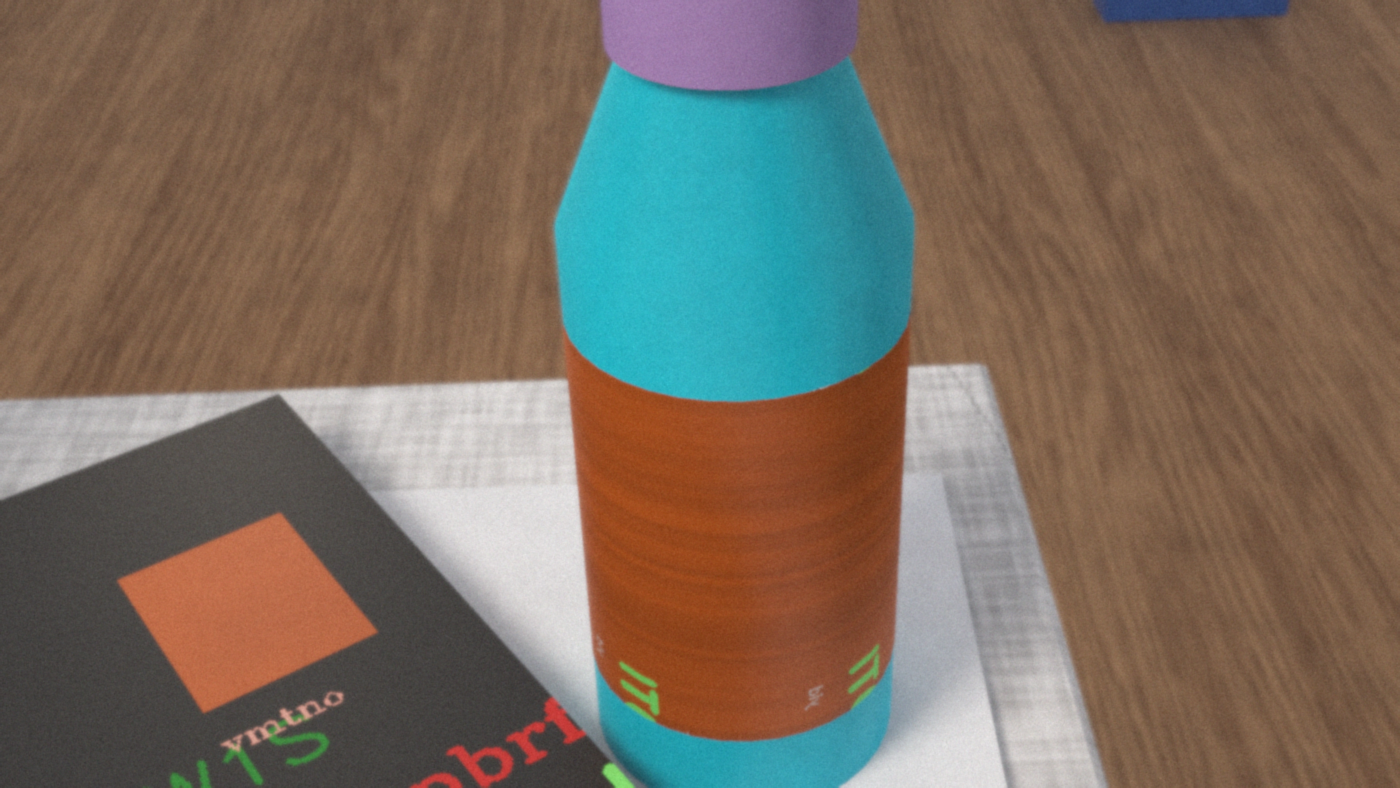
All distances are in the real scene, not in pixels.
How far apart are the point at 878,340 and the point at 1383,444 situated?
1.489 meters

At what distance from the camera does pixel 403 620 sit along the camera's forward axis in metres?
0.260

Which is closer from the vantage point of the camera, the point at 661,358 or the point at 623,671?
the point at 661,358

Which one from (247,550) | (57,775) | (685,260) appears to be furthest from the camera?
(247,550)

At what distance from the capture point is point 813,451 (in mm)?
207

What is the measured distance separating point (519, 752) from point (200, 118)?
6.945 feet

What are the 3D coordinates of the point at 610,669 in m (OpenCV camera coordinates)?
(-0.013, 0.040, 0.240)

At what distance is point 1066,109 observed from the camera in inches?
84.93

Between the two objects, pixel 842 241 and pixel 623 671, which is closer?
pixel 842 241

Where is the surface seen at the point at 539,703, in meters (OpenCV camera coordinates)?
(-0.023, 0.045, 0.245)

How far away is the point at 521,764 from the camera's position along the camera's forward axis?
23.5 cm

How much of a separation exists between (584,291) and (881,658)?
0.075m

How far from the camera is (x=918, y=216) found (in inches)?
76.36

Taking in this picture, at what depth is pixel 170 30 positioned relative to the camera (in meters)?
2.462

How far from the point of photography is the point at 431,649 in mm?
255

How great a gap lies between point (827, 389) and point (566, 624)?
0.091 metres

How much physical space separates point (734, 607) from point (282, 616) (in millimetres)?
82

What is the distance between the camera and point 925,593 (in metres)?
0.280

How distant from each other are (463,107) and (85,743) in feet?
6.674

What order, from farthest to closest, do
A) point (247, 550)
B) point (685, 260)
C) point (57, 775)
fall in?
point (247, 550) > point (57, 775) > point (685, 260)

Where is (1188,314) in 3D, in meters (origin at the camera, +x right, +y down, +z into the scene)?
(0.511, -0.083, 1.752)

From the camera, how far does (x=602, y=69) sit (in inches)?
90.65
